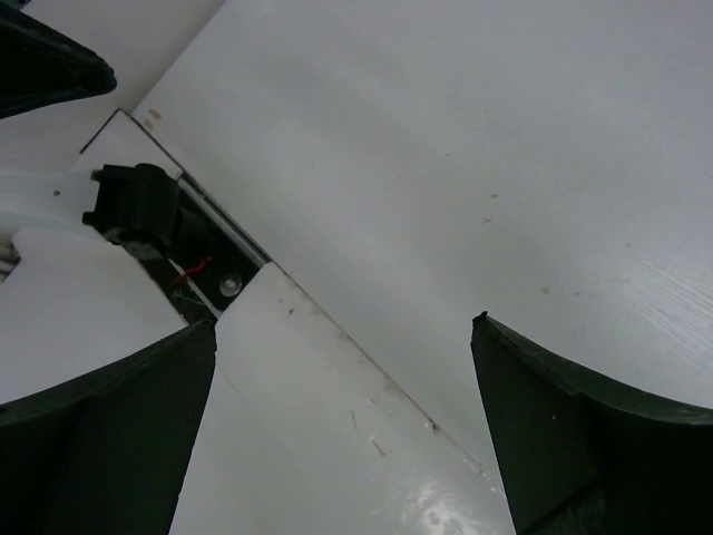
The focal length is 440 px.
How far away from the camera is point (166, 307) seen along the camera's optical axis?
55.1 centimetres

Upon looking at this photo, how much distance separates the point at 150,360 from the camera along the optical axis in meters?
0.105

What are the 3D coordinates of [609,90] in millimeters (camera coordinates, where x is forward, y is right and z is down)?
(434, 250, -179)

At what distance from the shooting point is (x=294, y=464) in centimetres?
44.1

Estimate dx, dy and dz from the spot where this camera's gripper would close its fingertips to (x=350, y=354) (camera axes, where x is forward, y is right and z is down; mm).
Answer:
(305, -3, 67)

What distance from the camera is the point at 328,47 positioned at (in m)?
0.575

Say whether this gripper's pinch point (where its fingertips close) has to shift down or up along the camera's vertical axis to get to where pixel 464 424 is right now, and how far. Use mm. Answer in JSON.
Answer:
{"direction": "down", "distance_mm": 121}

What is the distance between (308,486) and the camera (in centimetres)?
43.1

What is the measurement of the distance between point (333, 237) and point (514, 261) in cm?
19.5

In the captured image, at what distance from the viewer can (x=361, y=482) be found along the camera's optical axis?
0.415m

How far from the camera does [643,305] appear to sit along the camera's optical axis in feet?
1.234

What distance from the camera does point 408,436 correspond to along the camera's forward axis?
1.353 ft

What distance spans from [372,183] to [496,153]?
0.136 metres

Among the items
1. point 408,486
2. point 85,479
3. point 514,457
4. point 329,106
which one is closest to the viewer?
point 85,479

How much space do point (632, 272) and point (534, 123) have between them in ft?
0.585

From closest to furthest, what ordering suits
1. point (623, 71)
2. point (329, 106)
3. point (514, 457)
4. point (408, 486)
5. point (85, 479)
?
point (85, 479), point (514, 457), point (408, 486), point (623, 71), point (329, 106)

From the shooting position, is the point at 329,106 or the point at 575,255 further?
the point at 329,106

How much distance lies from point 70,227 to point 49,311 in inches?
10.25

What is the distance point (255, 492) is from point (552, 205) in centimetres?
41.2

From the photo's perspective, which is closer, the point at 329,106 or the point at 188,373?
the point at 188,373

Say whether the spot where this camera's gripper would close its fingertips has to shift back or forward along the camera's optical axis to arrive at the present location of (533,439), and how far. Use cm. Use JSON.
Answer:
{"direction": "back", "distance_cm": 5.2}

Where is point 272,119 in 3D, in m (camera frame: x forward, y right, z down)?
(0.575, -0.113, -0.197)

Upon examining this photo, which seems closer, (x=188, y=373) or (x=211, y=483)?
(x=188, y=373)

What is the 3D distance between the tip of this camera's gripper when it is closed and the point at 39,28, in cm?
15.2

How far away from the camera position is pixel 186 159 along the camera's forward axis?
0.610 m

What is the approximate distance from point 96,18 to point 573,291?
26.93 inches

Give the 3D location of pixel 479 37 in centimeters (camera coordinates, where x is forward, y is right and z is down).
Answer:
(50.0, 13.8, -26.7)
